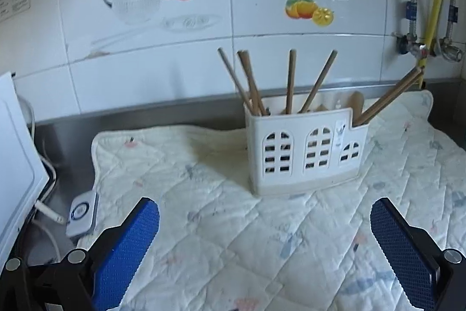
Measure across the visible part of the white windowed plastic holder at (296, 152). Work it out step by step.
Actual span ≈ 15.6 cm
Opposite edges: (303, 94), (312, 190)
Apparent span = √((312 − 303)² + (190 − 94)²) = 96 px
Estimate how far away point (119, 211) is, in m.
0.369
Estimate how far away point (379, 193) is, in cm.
40.3
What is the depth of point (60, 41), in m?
0.376
